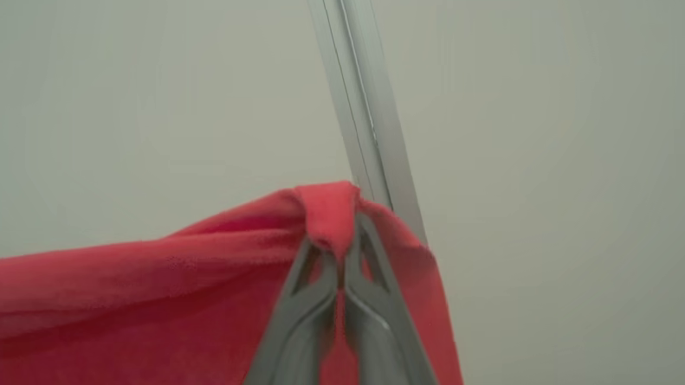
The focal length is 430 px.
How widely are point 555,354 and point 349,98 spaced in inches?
15.05

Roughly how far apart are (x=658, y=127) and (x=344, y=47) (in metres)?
0.345

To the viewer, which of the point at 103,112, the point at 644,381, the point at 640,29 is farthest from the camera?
the point at 103,112

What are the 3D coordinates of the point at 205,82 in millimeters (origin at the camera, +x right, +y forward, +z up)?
(-191, 586, 153)

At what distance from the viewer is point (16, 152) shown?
724mm

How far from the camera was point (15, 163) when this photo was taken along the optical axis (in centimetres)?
73.0

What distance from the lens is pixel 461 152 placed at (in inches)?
19.27

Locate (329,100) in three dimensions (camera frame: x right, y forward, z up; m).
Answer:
(-0.018, 0.535, 0.116)

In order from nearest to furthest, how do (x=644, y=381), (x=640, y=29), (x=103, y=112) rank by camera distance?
(x=640, y=29), (x=644, y=381), (x=103, y=112)

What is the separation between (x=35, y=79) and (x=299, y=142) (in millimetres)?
484

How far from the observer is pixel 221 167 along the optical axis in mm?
601

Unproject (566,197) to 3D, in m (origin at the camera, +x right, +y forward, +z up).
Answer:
(0.239, 0.459, -0.005)

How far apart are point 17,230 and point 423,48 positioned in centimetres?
76.8

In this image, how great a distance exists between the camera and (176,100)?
0.607 m

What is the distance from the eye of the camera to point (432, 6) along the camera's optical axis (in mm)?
477

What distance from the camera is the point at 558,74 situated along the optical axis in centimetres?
44.5

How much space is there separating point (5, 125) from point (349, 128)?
630mm

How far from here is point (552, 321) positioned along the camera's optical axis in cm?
48.0

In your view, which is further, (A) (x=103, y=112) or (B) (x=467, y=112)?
(A) (x=103, y=112)

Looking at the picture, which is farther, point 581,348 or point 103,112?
point 103,112

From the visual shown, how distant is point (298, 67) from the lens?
1.774 ft

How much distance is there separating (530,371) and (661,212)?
0.224 meters

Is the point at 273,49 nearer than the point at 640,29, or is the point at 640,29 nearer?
the point at 640,29
